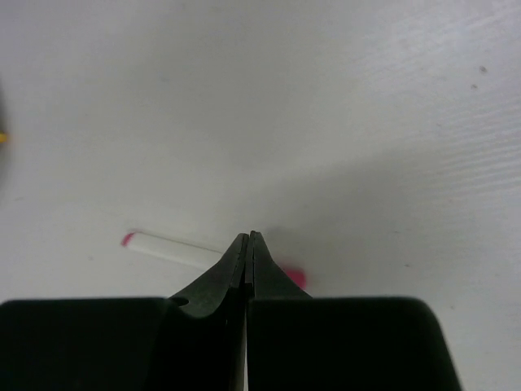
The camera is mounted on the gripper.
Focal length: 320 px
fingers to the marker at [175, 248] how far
Roughly 3.4 inches
